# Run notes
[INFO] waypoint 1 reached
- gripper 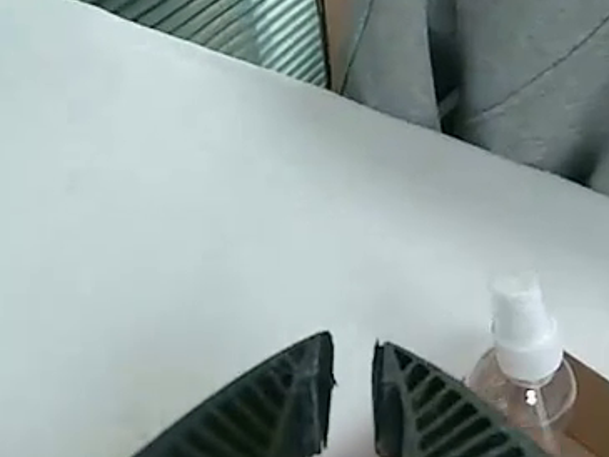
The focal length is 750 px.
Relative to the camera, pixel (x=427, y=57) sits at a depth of 475 mm.
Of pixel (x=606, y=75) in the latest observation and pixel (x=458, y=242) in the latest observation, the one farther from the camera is pixel (x=458, y=242) in the latest observation.
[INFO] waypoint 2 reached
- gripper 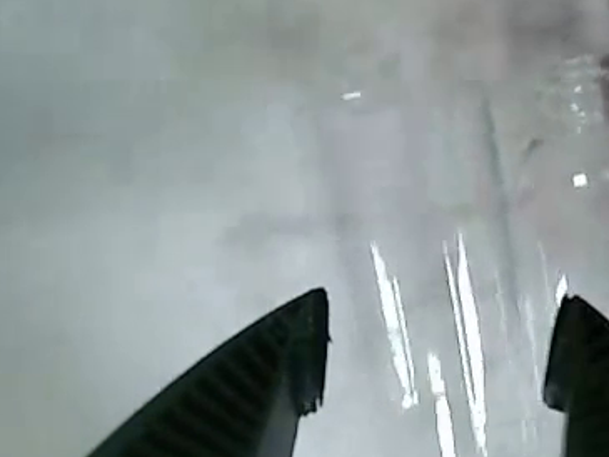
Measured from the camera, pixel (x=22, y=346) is 193 mm away.
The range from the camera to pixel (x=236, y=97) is 188 mm.
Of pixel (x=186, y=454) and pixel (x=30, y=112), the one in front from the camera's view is pixel (x=186, y=454).
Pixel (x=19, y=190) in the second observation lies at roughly 190 mm from the camera.
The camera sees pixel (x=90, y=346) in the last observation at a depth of 193 mm.
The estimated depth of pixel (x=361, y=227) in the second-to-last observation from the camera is 468 mm.
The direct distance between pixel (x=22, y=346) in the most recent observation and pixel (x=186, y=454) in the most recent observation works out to 109 mm.
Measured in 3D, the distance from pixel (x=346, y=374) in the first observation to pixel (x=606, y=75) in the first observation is 211 mm.
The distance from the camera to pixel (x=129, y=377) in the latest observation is 193 mm.
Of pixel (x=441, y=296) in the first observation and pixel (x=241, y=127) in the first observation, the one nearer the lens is pixel (x=441, y=296) in the first observation.
